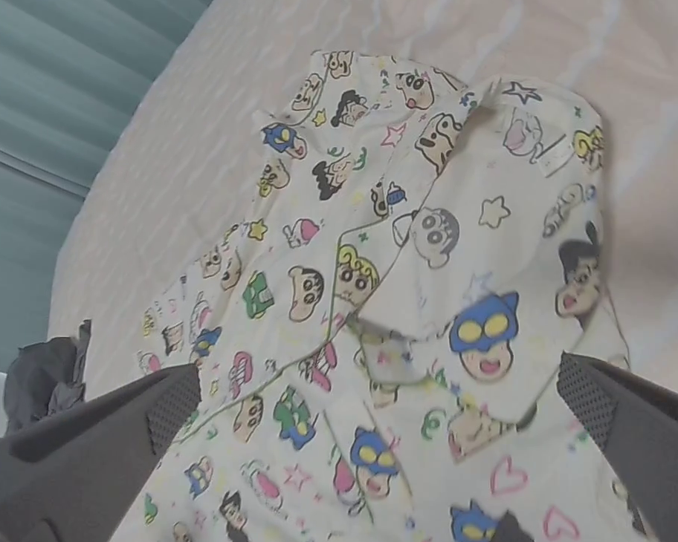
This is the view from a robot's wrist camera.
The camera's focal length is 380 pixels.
measured depth of pixel column 285, row 347 = 35 cm
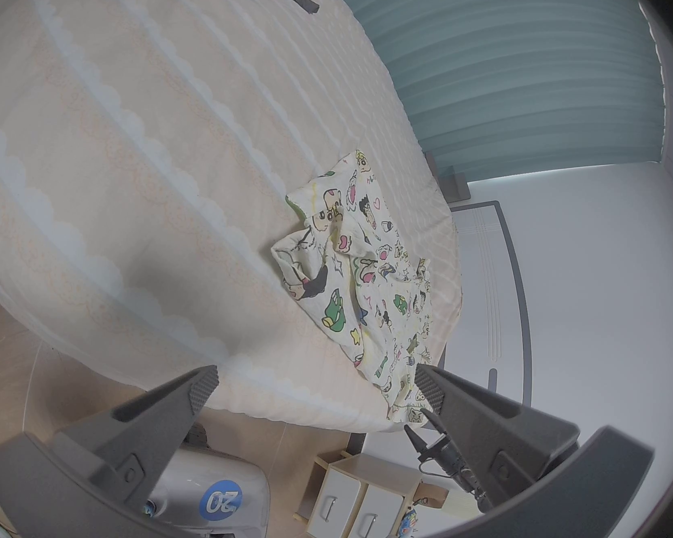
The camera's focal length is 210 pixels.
measured depth of pixel column 246, row 215 = 16 cm
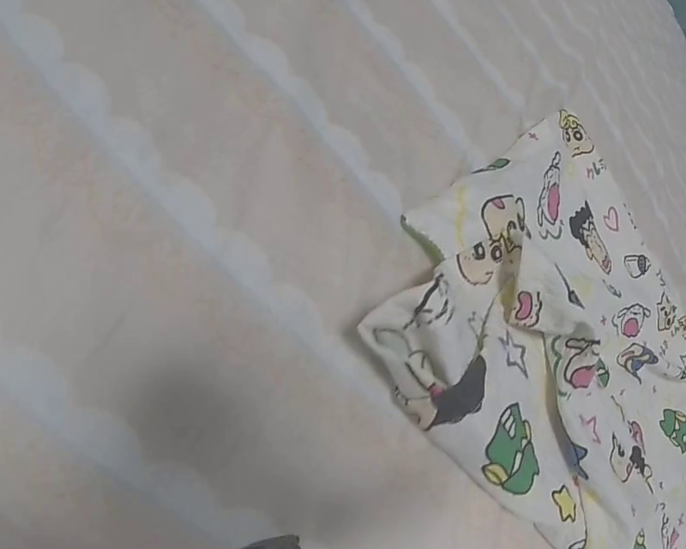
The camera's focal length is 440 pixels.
measured depth of pixel column 152, row 95 = 17 cm
